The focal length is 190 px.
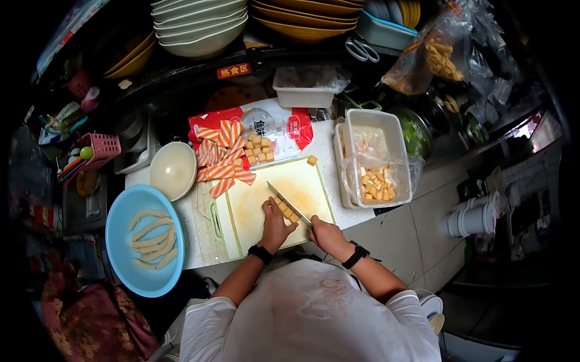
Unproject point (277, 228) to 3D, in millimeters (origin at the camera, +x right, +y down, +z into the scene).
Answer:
(-32, 105, 482)

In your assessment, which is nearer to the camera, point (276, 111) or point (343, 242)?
point (343, 242)

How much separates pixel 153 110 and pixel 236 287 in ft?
2.224

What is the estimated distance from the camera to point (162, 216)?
0.509 meters

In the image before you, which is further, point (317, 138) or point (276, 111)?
point (317, 138)

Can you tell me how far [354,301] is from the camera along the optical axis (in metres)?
0.254

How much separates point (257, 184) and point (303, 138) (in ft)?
0.765

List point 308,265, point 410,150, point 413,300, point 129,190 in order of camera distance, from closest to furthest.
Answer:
point 413,300, point 308,265, point 129,190, point 410,150

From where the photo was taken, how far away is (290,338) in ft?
0.647

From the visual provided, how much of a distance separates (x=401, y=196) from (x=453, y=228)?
150.1 cm

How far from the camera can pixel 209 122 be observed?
534 mm

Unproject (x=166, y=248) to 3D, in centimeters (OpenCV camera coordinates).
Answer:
(-39.6, 19.4, 48.0)

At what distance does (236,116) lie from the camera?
0.543m

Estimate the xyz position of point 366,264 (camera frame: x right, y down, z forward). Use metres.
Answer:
(0.186, 0.185, 0.395)

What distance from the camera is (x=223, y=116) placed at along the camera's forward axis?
53.3 centimetres

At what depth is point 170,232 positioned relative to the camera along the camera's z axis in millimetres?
488

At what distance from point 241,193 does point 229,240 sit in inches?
5.84

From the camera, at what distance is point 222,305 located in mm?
308

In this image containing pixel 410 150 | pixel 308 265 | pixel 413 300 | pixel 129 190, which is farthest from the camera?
pixel 410 150

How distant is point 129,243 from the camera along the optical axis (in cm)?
46.4

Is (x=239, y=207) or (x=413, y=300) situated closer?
(x=413, y=300)

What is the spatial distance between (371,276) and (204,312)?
37.5 cm

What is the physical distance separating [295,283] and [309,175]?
352 mm
